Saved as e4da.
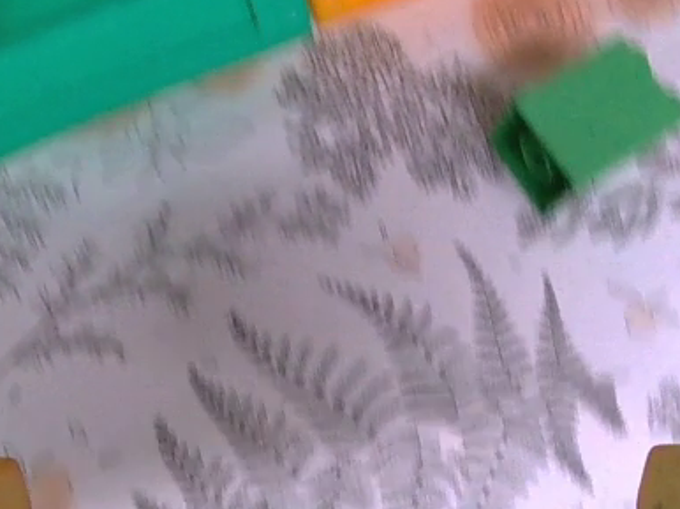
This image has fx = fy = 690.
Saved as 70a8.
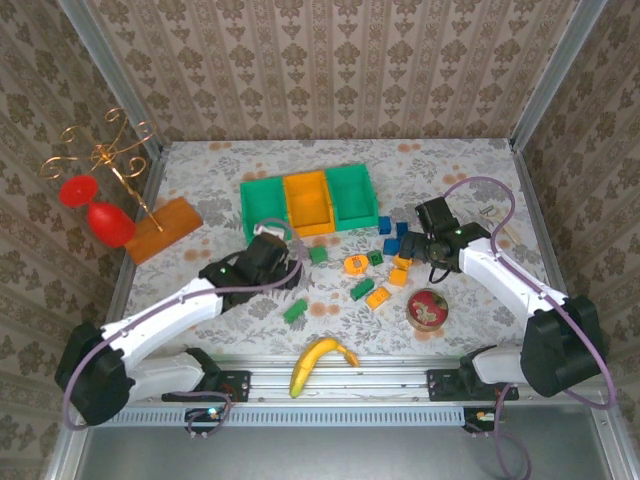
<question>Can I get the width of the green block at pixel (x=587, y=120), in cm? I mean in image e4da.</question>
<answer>I'd say 3.1 cm.</answer>
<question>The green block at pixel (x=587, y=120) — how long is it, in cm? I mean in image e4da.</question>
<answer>Probably 4.8 cm.</answer>
